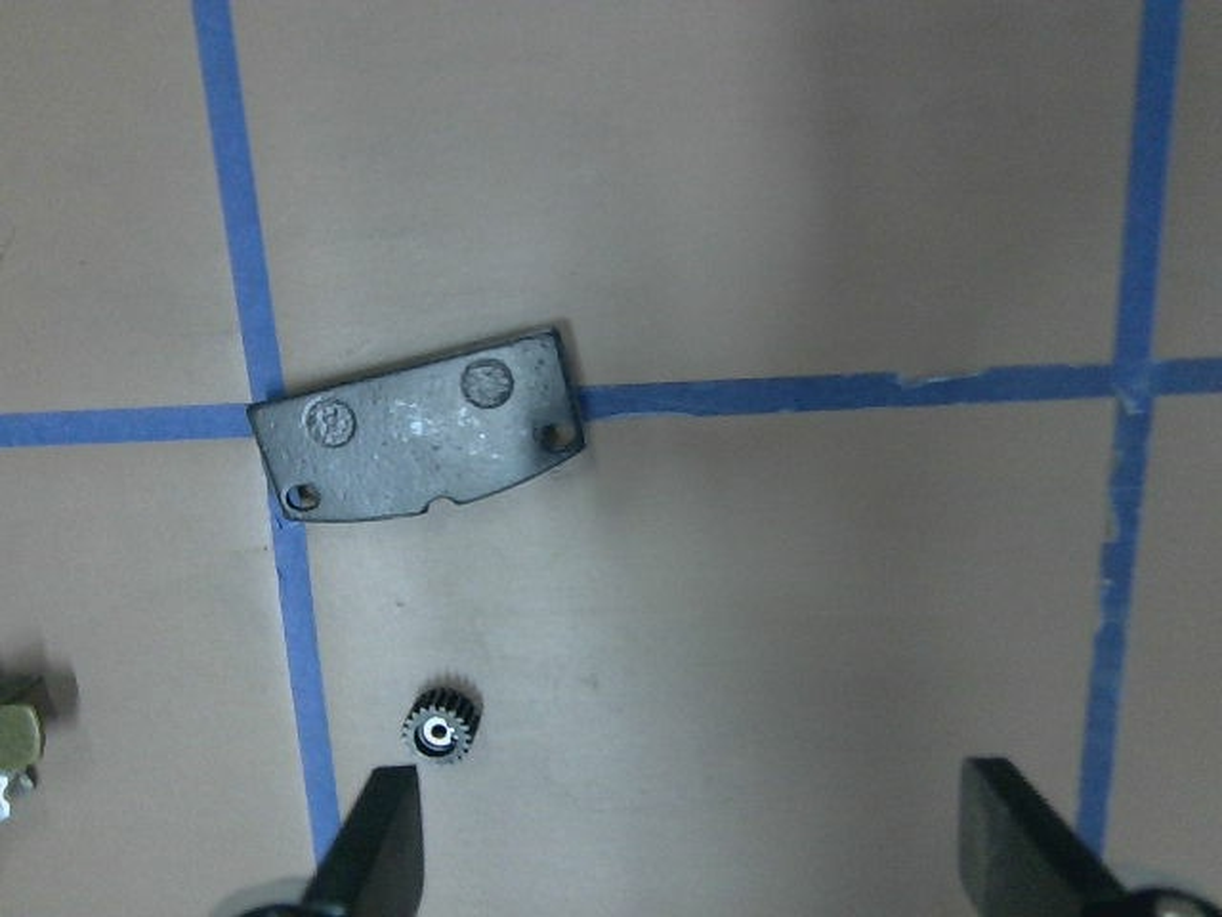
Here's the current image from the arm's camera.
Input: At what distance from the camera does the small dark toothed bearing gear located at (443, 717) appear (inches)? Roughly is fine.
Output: 10
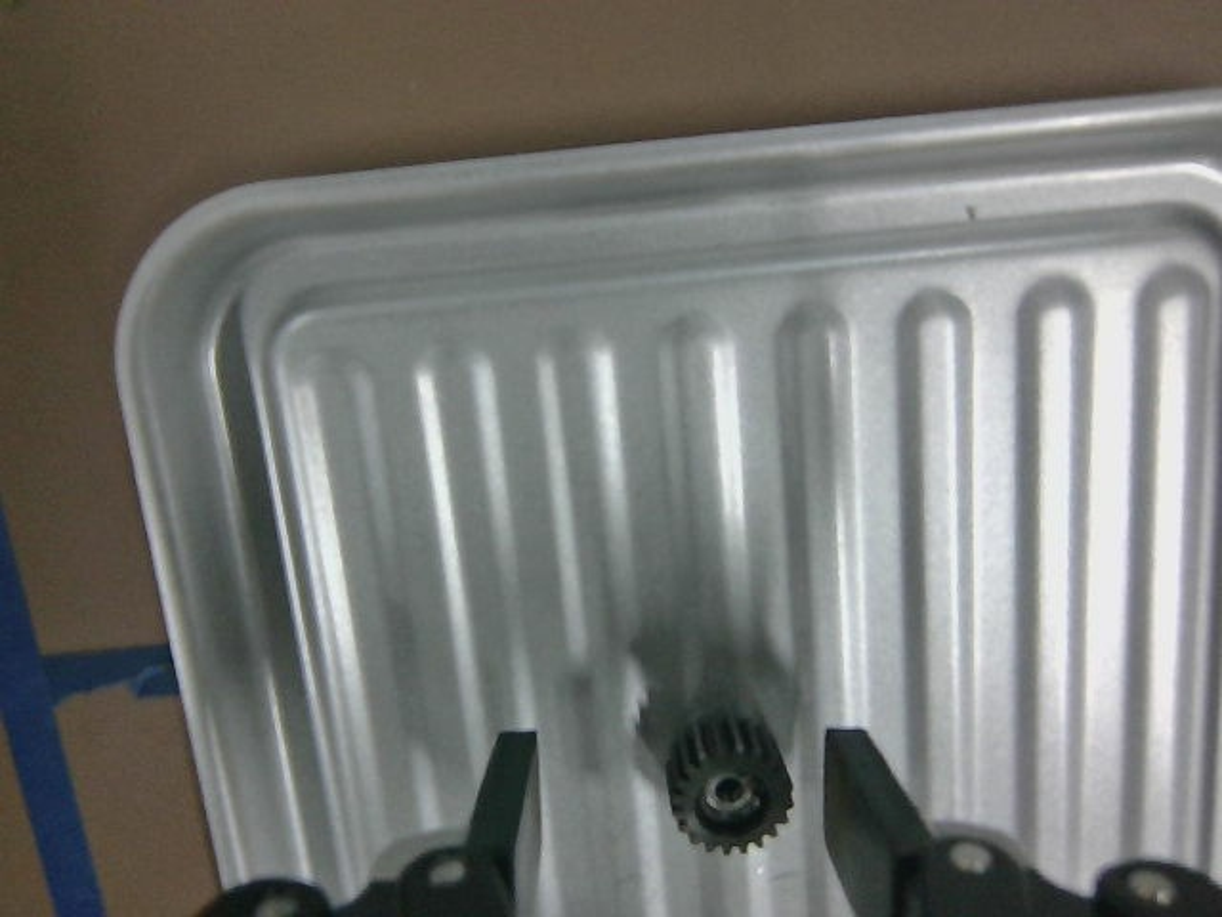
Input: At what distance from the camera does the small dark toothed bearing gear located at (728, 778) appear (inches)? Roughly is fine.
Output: 6
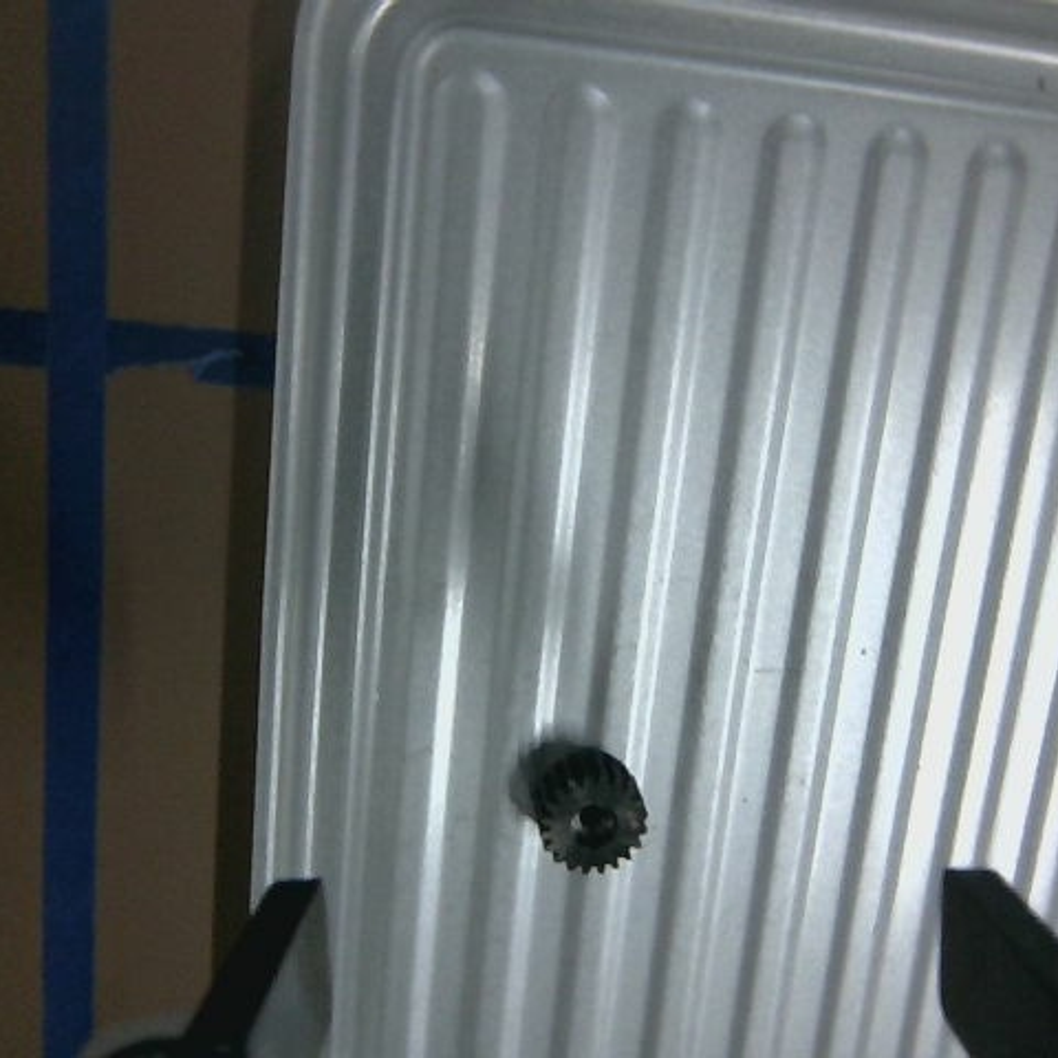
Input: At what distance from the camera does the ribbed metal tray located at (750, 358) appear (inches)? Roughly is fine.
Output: 8
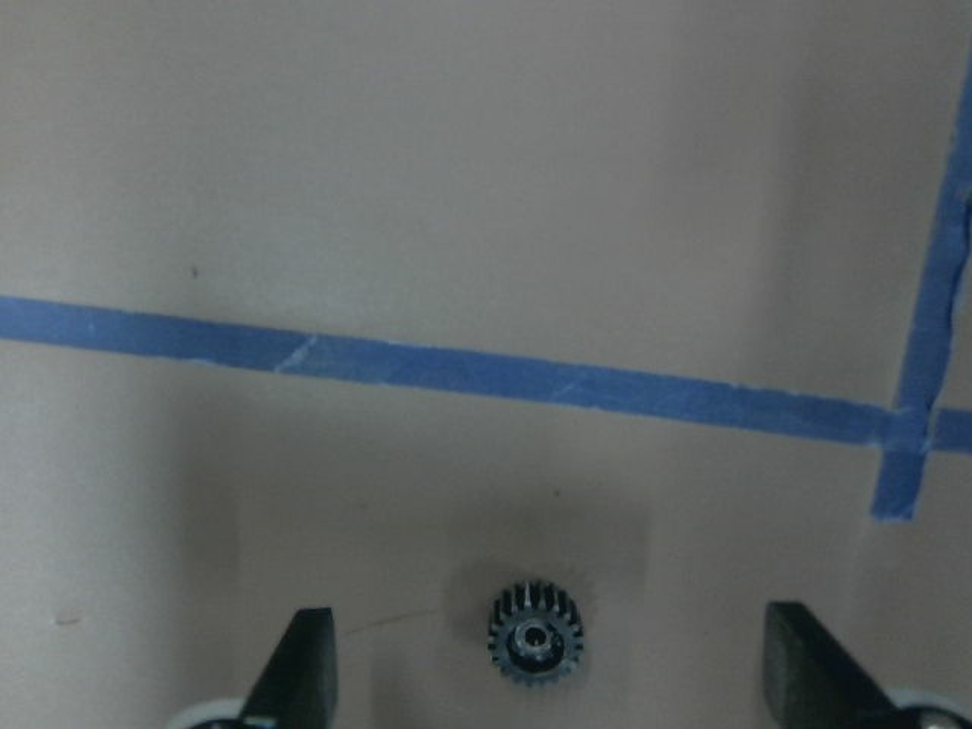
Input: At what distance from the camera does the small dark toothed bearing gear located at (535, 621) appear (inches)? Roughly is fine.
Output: 6
